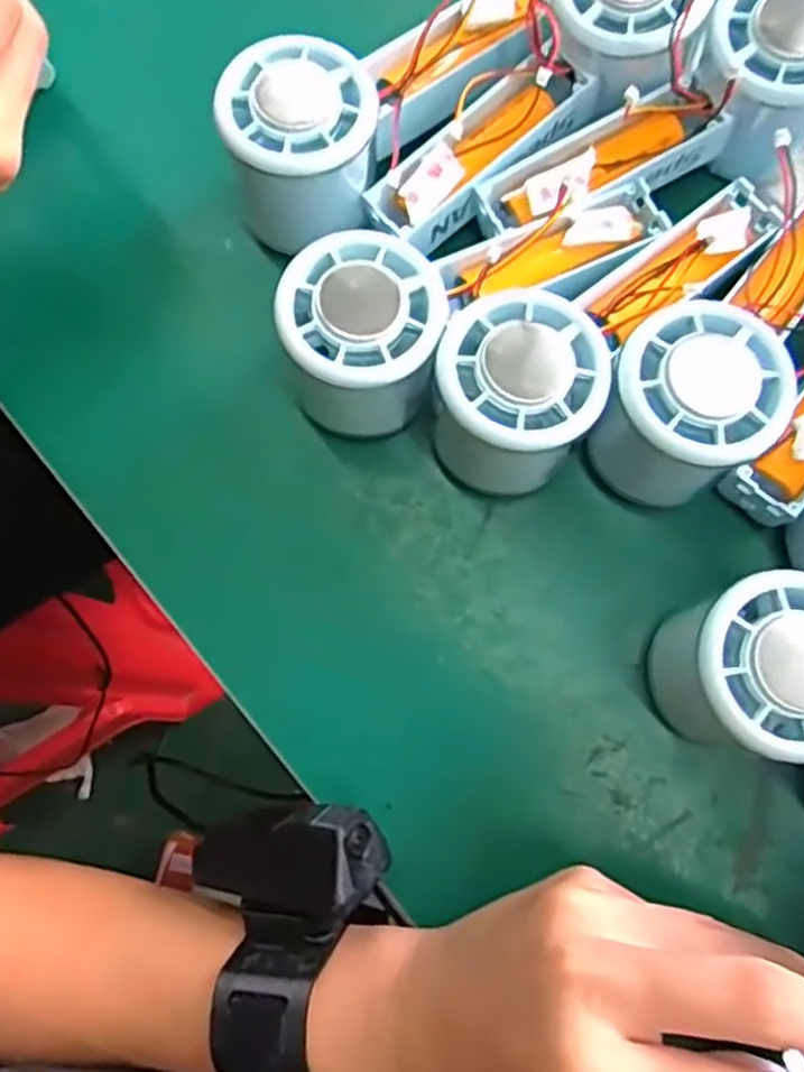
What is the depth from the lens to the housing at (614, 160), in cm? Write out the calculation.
Edge pixels: (477, 191), (730, 118)
Physical size across the line of sight ≈ 10.1 cm
Size in the image = sqrt((730 - 477)^2 + (191 - 118)^2) = 263 px
Focal length ≈ 820 px
Depth = focal length * physical size / size in the image = 820 * 10.1 / 263 = 31.5 cm
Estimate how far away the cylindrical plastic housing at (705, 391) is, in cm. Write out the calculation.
Edge pixels: (602, 412), (794, 410)
Physical size across the line of sight ≈ 6.9 cm
Size in the image = sqrt((794 - 602)^2 + (412 - 410)^2) = 192 px
Depth = focal length * physical size / size in the image = 820 * 6.9 / 192 = 29.5 cm
